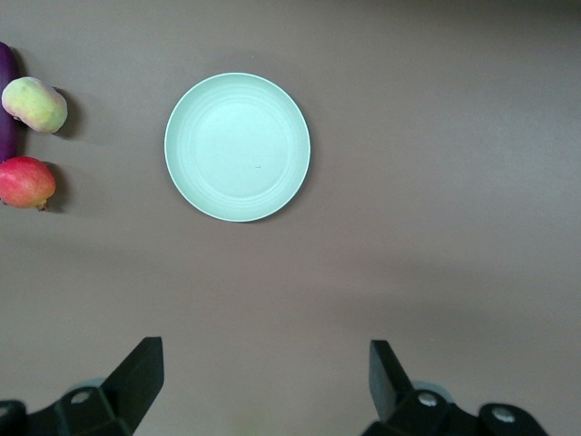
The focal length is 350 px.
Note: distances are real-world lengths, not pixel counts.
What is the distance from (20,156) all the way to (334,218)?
0.535 m

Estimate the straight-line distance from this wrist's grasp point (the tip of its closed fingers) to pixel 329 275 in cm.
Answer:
44.2

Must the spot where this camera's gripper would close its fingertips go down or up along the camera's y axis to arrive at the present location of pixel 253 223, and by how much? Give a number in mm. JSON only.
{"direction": "up", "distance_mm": 52}

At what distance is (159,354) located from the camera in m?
0.146

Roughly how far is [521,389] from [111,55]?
895mm

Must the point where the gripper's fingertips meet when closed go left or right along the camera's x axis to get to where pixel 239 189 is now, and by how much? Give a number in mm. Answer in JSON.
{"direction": "left", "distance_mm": 76}

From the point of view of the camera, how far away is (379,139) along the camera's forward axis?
1.840 ft

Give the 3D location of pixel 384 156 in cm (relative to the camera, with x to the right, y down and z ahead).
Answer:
(14.7, -10.1, 56.5)

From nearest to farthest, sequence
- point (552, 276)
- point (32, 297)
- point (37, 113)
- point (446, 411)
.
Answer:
point (446, 411) → point (37, 113) → point (552, 276) → point (32, 297)

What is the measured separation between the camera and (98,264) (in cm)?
61.1

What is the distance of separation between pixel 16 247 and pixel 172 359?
33.7 cm

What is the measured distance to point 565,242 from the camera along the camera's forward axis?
1.893ft

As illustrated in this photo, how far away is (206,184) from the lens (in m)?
0.572

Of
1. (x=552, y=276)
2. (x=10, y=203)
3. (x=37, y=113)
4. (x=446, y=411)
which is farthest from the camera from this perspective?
(x=552, y=276)

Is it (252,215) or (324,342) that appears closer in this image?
(252,215)

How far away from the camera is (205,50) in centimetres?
54.8

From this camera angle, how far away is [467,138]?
1.823ft

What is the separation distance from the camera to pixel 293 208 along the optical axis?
1.909ft

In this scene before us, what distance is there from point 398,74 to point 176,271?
48.6cm

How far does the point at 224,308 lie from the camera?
614 millimetres

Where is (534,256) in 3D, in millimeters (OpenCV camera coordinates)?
(404, 62, 582)

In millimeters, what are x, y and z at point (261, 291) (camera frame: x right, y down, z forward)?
(-53, 124, 606)

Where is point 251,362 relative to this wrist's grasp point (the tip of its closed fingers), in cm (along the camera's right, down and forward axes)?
(-6.4, 19.8, 46.5)

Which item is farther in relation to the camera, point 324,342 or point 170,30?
point 324,342

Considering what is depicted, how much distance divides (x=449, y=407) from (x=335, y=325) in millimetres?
527

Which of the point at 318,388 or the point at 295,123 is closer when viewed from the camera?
the point at 295,123

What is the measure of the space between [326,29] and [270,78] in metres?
0.113
